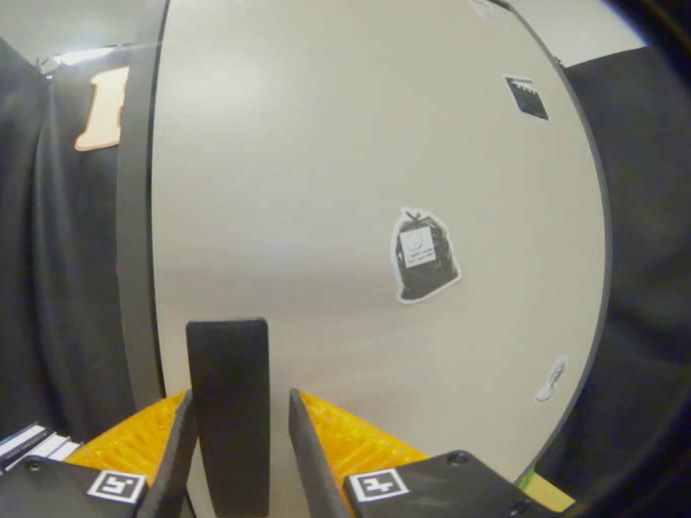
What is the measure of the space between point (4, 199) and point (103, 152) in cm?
27.9

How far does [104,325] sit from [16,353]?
250 millimetres

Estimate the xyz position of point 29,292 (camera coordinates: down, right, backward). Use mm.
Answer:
(91, -693, -475)

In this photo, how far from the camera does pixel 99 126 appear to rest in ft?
1.852

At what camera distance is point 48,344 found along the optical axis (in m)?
0.478

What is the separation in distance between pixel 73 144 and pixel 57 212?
211 millimetres

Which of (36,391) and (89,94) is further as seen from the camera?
(89,94)

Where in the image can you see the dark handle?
(230, 418)

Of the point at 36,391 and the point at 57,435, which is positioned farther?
the point at 36,391

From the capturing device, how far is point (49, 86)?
1.691ft

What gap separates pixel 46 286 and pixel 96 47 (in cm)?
85.2

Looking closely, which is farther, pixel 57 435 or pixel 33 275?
pixel 33 275

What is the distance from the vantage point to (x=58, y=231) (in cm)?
50.9

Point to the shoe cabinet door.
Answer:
(364, 189)

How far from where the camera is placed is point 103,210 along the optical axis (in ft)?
1.770

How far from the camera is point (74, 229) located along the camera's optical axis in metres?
0.519

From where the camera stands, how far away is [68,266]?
511 millimetres

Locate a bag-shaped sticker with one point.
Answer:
[424, 256]

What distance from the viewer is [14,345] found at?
0.409 meters

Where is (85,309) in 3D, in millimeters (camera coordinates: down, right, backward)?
(128, -535, -520)
